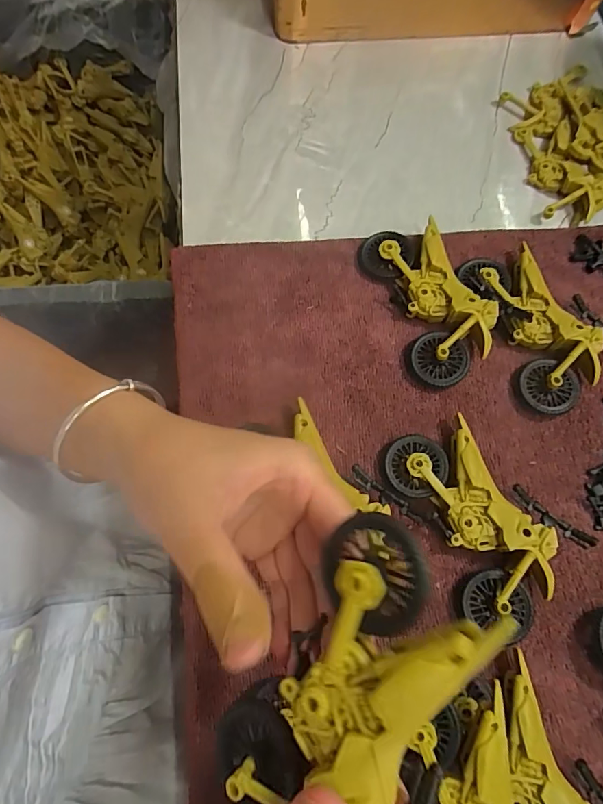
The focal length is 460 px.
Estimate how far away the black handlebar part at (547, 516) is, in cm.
25.6
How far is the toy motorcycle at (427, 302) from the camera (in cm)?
30.3
